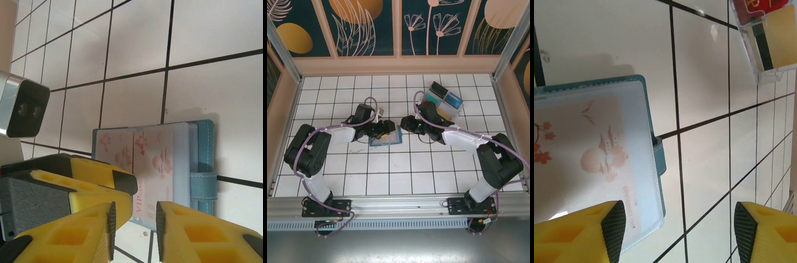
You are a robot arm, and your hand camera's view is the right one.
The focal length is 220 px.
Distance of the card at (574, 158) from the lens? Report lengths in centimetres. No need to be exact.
10 centimetres
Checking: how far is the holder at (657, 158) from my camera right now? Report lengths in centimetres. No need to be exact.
14 centimetres
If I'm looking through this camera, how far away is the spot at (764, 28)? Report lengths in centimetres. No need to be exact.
26 centimetres
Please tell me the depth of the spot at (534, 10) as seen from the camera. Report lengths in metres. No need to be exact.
0.10 metres
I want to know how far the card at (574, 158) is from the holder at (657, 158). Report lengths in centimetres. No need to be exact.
5 centimetres
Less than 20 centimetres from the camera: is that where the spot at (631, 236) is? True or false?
true
